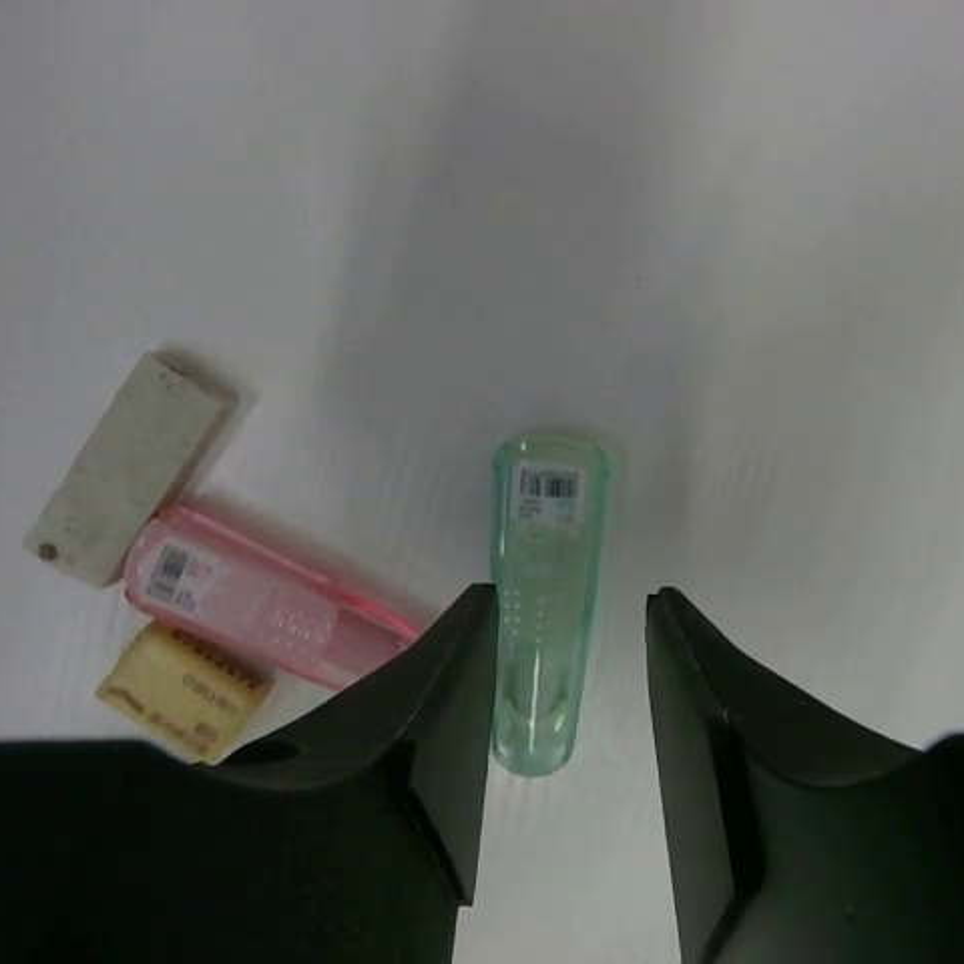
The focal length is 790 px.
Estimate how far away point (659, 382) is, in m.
0.19
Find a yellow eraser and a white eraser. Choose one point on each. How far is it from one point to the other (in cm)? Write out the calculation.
Yellow eraser: pixel (181, 687), depth ≈ 18.7 cm
White eraser: pixel (127, 462), depth ≈ 17.8 cm
Offset across the image ≈ 5.4 cm
Depth offset = 18.7 - 17.8 = 0.9 cm
Straight-line distance = sqrt(offset across the image^2 + depth offset^2) = sqrt(5.4^2 + 0.9^2) = 5.5 cm
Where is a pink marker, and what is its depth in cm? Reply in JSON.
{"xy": [258, 595], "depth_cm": 18.3}
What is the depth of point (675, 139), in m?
0.18
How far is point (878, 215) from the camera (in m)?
0.19
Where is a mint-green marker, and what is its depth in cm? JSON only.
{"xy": [545, 573], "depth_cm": 18.4}
